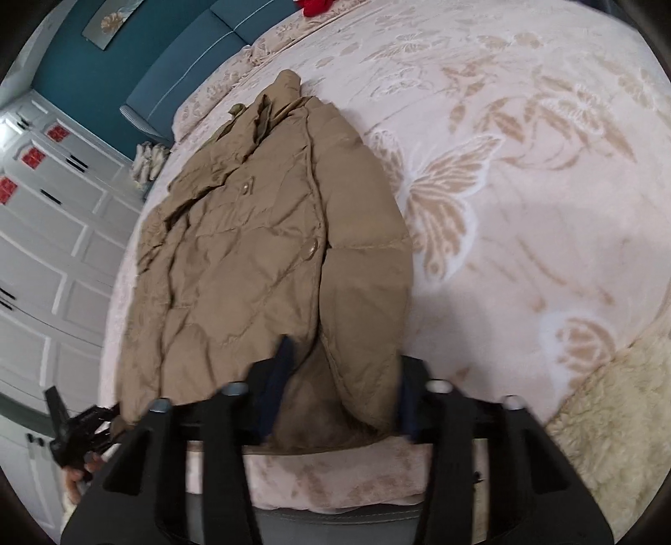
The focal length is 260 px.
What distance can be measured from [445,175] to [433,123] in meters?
0.06

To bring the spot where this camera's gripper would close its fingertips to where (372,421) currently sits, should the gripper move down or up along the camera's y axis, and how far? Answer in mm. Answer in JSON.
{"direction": "down", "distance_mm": 23}

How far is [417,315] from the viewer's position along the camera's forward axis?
4.68 inches

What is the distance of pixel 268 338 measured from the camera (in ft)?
0.43

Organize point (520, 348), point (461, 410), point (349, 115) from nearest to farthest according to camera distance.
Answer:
point (461, 410), point (520, 348), point (349, 115)

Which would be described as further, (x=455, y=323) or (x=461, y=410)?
(x=455, y=323)

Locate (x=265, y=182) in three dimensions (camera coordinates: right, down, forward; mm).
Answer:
(-62, -80, 215)

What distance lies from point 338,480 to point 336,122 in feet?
0.84

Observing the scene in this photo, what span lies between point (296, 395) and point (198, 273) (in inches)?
6.42

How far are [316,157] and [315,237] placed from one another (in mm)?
77

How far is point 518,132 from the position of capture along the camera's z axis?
0.384ft

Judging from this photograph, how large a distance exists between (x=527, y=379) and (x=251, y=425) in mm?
107

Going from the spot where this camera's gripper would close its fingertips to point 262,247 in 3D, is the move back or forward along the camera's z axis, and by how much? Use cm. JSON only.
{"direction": "forward", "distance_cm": 3.7}

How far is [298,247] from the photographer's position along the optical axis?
148 millimetres

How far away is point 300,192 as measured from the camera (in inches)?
6.66

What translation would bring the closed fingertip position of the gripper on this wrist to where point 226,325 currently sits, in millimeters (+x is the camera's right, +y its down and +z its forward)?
(-73, -1, 29)

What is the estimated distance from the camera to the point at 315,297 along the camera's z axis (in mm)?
125

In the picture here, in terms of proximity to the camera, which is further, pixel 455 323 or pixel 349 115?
pixel 349 115

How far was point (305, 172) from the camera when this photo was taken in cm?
17.8

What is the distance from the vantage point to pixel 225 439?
0.172 ft

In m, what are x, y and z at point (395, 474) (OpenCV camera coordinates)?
(0.029, 0.096, 0.093)

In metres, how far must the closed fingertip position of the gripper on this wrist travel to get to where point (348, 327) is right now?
0.03

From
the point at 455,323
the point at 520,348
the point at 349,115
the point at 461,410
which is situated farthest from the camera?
the point at 349,115

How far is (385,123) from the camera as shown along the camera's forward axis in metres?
0.20

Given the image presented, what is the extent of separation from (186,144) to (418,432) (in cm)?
133.4

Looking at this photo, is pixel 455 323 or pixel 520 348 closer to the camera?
pixel 520 348

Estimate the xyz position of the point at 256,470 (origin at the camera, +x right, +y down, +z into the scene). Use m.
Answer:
(-0.055, 0.137, 0.134)
